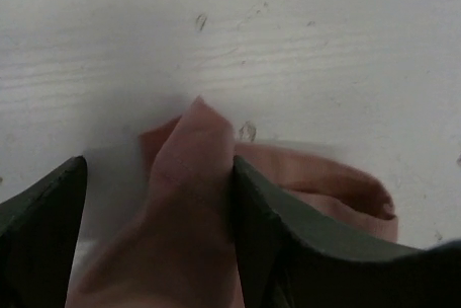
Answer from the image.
Q1. How far is the fabric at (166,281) from the end effector fingertips in inches? Digits only.
A1. 1.6

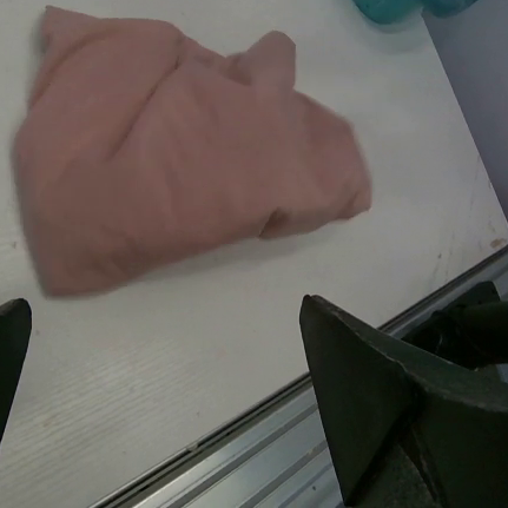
Q2. How far is the fabric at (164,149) from the end effector fingertips in inches? Digits only.
A2. 5.7

